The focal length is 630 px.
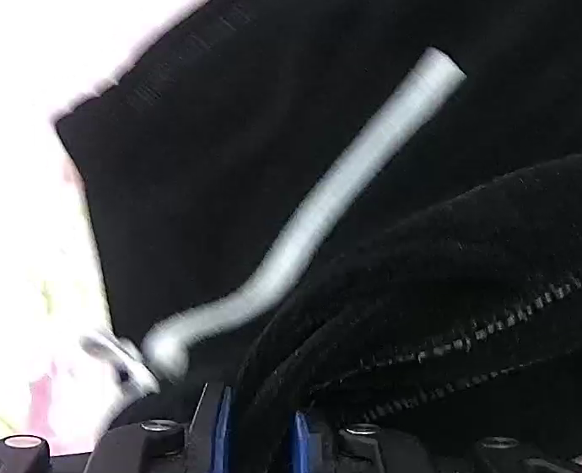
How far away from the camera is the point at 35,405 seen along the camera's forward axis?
32.2 cm

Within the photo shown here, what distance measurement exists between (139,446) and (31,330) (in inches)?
11.10

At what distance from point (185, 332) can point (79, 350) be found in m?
0.071

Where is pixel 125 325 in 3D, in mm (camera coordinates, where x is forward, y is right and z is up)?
(310, -84, -45)

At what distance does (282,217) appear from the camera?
28.8 centimetres

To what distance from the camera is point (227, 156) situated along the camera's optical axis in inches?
12.09

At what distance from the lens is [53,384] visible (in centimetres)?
32.0

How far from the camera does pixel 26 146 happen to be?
0.397 meters

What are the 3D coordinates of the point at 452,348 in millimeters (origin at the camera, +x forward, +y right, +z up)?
(140, 37, -26)

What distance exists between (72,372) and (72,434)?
3.4cm

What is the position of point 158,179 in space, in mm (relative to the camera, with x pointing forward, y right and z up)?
(323, -69, 30)

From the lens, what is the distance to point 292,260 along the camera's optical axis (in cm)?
27.7

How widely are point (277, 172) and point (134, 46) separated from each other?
0.154 metres

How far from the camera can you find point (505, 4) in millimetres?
264

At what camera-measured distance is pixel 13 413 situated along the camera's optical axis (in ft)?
1.075

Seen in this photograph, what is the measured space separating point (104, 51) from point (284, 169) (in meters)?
0.182

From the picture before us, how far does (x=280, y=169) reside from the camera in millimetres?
295
